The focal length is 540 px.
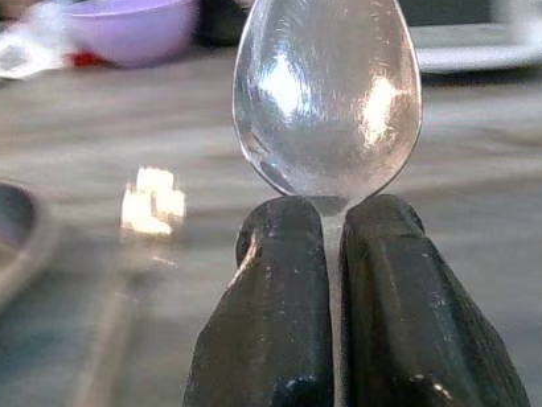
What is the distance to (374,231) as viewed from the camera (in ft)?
0.269

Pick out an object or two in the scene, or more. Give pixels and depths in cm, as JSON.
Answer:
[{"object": "spoon", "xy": [327, 65], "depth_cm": 12.2}]

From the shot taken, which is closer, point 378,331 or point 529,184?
point 378,331

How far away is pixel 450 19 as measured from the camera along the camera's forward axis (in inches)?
16.56

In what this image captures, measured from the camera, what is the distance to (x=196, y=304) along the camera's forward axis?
0.223 m

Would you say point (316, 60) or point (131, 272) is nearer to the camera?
point (316, 60)

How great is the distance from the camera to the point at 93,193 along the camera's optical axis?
1.061 feet

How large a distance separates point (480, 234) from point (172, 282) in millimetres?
144

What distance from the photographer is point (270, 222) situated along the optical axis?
8.8cm

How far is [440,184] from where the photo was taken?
293 millimetres

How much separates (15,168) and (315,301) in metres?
0.365

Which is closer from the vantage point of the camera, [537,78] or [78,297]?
[78,297]

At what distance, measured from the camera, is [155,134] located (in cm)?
40.7

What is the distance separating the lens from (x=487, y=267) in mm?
225

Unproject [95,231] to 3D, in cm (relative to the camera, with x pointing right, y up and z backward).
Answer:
(-9.1, -1.5, -27.8)

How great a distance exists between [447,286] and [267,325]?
0.93 inches

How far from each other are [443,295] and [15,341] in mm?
197

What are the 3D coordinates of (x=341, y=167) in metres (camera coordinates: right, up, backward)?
(0.016, 0.008, -0.121)
